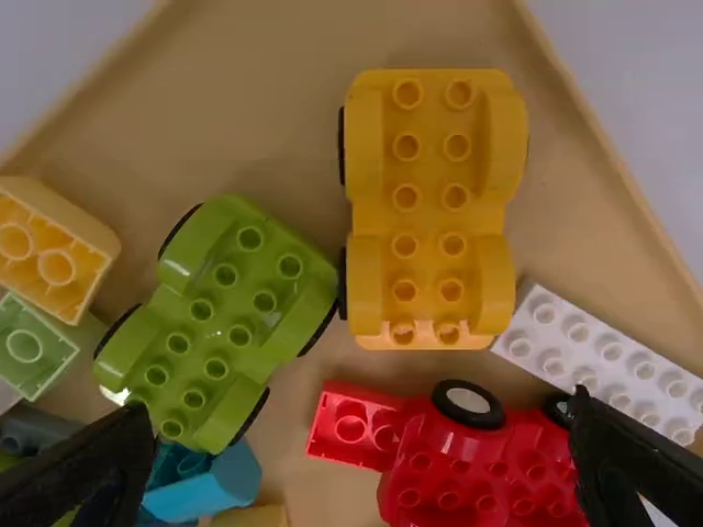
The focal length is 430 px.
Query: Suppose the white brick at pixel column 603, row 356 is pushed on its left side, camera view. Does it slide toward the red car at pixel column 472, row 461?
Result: no
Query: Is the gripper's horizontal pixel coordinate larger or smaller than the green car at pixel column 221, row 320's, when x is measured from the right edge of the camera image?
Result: smaller
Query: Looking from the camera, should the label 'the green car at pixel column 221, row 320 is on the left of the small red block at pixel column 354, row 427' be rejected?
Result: no
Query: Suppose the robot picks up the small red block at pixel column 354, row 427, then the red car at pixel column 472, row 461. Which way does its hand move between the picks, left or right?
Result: right
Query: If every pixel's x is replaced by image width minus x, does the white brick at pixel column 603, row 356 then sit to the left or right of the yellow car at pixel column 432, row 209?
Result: left
